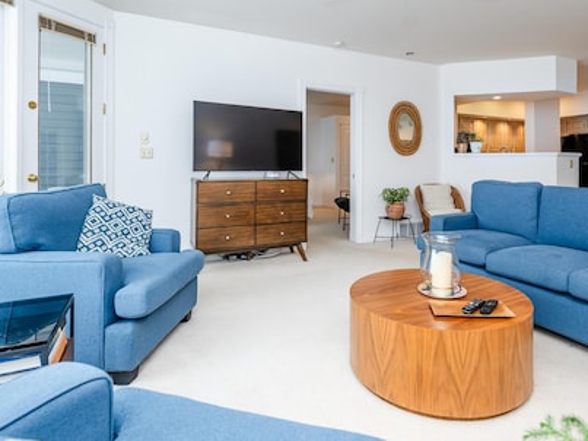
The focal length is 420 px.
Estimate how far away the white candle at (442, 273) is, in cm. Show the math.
Endpoints: (441, 251), (440, 296)
Physical span ≈ 22.8 cm
Span in the image = √((441 - 440)² + (296 - 251)²) = 45 px
Depth = focal length · physical span / span in the image = 420 · 22.8 / 45 = 212.8 cm
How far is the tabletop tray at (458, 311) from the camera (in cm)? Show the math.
Endpoints: (429, 308), (512, 310)
Physical span ≈ 37.4 cm
Span in the image = √((512 - 429)² + (310 - 308)²) = 83 px
Depth = focal length · physical span / span in the image = 420 · 37.4 / 83 = 189.3 cm
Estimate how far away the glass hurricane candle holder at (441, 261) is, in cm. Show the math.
Endpoints: (441, 232), (441, 299)
Physical span ≈ 33.6 cm
Span in the image = 299 - 232 = 67 px
Depth = focal length · physical span / span in the image = 420 · 33.6 / 67 = 210.6 cm
